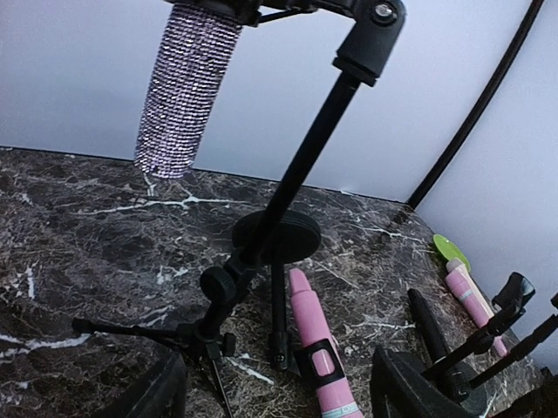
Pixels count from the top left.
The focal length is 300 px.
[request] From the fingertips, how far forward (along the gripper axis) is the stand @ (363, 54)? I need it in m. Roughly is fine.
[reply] 0.05 m
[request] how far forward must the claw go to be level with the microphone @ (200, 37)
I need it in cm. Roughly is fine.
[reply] 8 cm
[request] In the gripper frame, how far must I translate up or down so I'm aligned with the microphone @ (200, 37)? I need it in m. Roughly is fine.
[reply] 0.11 m up
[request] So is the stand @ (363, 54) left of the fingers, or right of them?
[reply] right
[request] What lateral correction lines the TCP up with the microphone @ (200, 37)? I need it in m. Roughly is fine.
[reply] 0.04 m left
